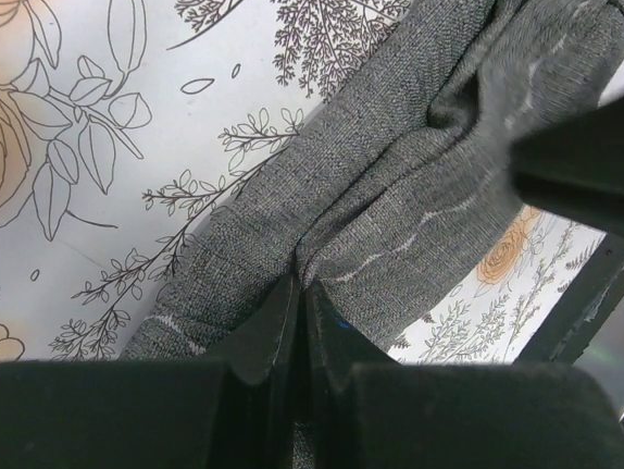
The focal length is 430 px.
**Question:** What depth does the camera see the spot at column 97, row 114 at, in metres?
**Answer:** 0.098 m

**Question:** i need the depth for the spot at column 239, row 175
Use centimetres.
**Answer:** 12.6 cm

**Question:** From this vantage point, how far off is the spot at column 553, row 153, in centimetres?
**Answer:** 12.5 cm

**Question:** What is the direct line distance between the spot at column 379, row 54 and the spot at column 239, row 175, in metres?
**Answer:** 0.057 m

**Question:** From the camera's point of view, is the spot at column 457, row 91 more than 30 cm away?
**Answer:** No

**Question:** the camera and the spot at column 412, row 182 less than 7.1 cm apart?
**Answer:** No

